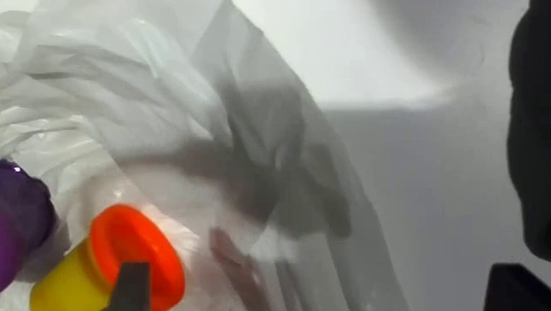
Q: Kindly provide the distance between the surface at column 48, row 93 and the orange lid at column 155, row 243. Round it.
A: roughly 8 cm
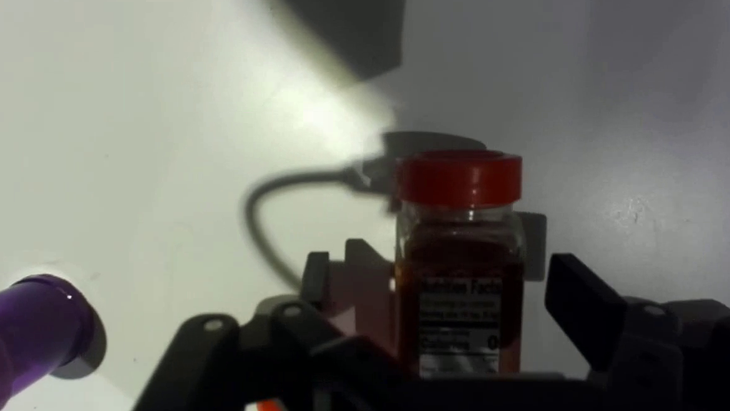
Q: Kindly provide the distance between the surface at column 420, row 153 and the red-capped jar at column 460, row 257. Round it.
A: roughly 5 cm
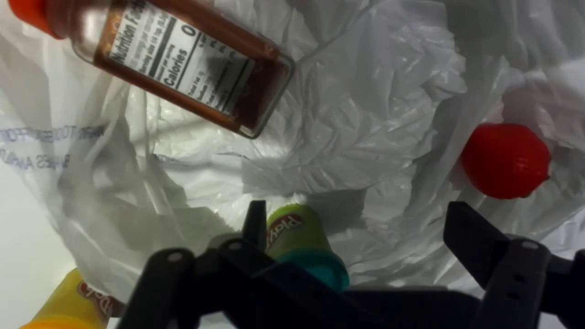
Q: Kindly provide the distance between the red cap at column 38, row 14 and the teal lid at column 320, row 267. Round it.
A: roughly 16 cm
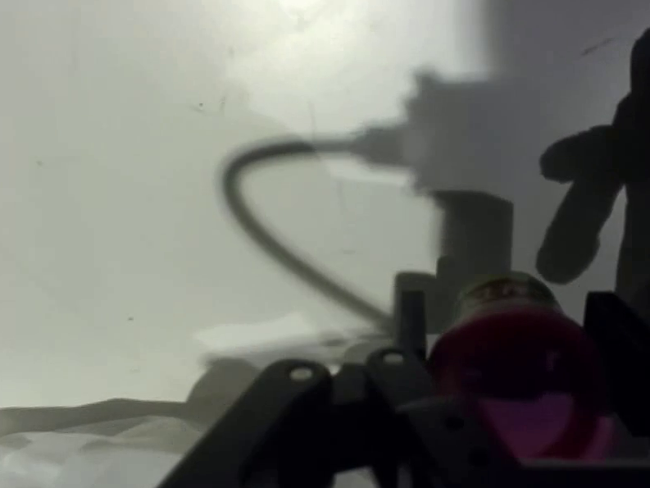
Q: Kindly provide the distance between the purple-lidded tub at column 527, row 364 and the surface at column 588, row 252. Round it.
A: roughly 9 cm
